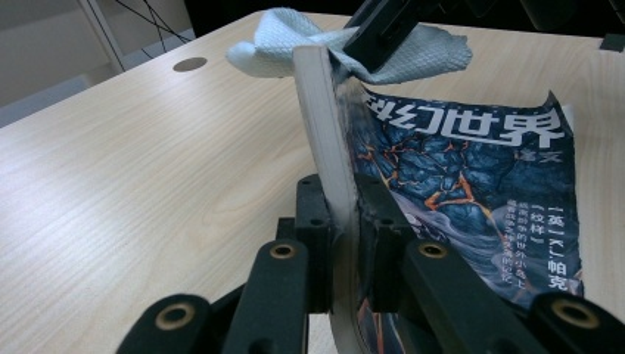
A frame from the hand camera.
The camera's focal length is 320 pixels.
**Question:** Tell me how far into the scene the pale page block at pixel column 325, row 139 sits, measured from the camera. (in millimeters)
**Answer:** ~91mm

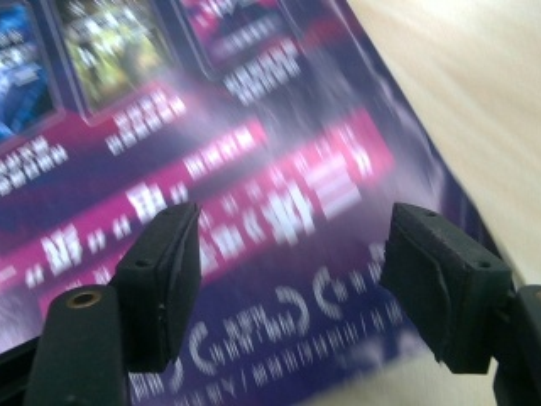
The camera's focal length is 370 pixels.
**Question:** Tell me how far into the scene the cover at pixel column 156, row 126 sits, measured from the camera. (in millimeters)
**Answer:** ~136mm

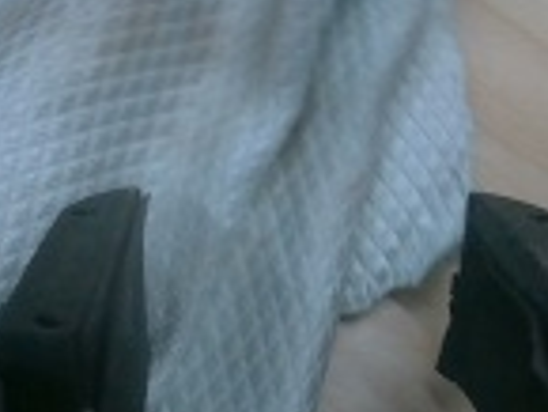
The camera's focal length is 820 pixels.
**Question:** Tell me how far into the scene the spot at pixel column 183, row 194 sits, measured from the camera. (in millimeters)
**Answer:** ~99mm

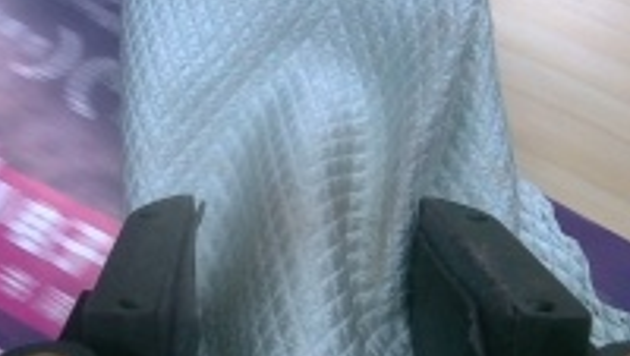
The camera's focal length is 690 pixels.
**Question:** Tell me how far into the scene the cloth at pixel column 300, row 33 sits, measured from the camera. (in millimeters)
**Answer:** ~105mm

